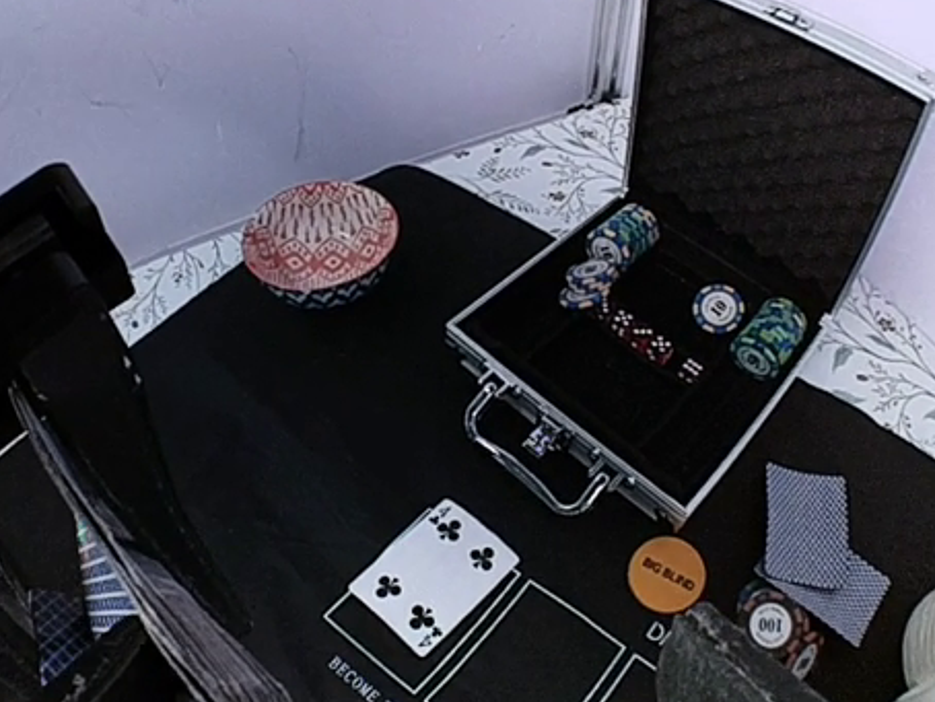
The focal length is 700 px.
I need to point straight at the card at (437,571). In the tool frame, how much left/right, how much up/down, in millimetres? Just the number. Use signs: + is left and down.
(-17, 223)

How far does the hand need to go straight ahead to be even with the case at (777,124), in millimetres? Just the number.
356

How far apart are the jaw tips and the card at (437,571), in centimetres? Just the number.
31.3

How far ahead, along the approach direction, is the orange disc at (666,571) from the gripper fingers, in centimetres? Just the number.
20.8

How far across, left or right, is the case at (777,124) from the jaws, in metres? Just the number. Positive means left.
-0.245

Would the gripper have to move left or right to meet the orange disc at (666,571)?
right

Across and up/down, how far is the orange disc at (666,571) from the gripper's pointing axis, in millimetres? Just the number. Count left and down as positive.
(-154, 222)

